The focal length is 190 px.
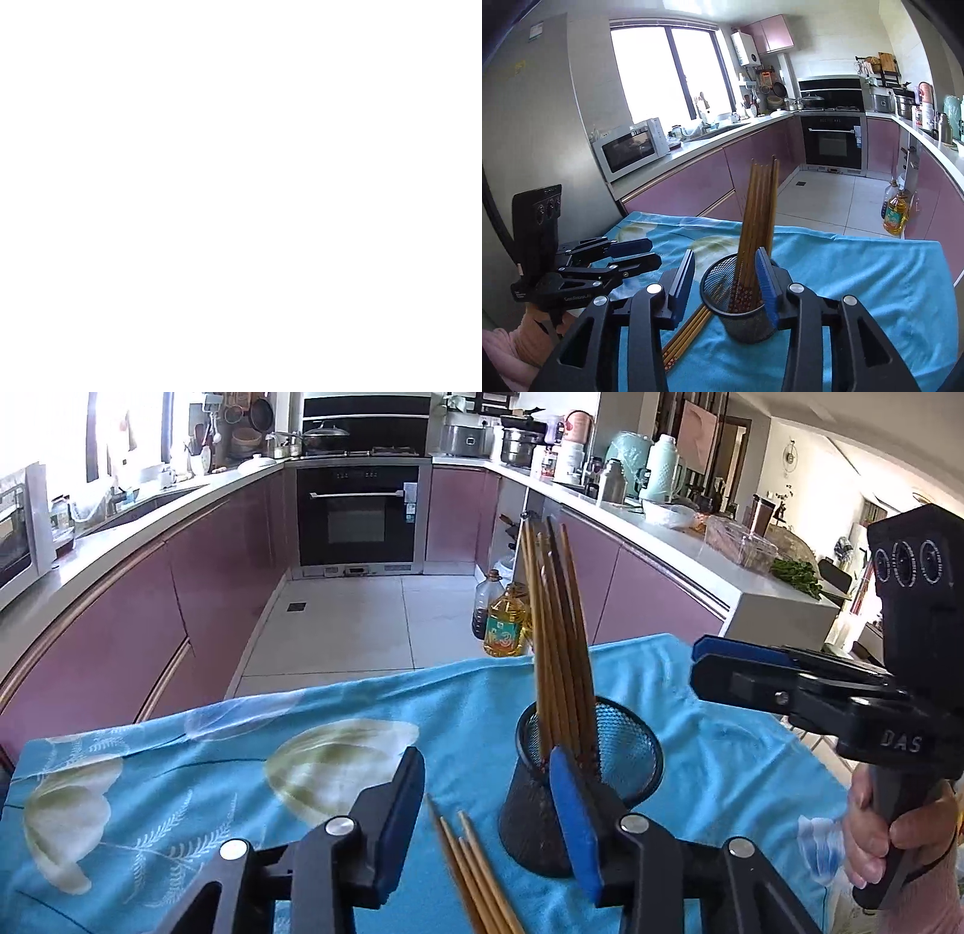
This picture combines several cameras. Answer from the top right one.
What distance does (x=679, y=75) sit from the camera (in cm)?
151.5

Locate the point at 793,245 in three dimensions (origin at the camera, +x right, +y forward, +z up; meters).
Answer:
(0.132, 0.329, -0.069)

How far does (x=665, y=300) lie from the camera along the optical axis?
7.7 centimetres

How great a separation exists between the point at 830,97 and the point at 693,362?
108.30 inches

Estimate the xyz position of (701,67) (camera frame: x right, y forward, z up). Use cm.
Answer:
(-26.3, 172.5, 167.6)

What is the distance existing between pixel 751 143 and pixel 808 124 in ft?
3.560

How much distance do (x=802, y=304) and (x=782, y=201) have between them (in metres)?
1.875

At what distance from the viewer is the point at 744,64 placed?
191.4 centimetres

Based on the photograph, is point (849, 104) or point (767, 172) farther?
point (849, 104)

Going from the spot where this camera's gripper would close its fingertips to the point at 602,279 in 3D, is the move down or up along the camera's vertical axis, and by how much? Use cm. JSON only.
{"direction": "down", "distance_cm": 2.7}

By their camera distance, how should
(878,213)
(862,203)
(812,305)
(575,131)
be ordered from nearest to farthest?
1. (812,305)
2. (575,131)
3. (878,213)
4. (862,203)

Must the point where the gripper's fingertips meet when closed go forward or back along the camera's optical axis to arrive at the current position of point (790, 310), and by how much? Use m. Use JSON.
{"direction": "back", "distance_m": 0.061}

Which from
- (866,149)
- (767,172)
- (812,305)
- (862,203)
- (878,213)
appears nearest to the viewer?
(812,305)

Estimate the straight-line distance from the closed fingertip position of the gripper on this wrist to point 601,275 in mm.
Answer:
112

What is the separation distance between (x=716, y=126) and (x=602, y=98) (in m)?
1.152

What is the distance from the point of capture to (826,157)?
2025 mm

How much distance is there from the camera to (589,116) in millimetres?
919

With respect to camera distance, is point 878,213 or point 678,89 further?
point 678,89

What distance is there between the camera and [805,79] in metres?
1.923

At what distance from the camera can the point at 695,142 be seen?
1318 millimetres

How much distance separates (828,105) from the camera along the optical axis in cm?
187.3

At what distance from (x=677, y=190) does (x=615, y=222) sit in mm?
407

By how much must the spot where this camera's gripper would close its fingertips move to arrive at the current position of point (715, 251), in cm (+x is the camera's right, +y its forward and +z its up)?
(-1.9, 25.3, -5.3)

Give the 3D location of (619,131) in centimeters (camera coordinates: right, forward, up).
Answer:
(-56.7, 82.6, 41.9)

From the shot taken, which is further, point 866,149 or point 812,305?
point 866,149

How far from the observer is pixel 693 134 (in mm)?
1556

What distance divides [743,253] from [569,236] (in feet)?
2.148
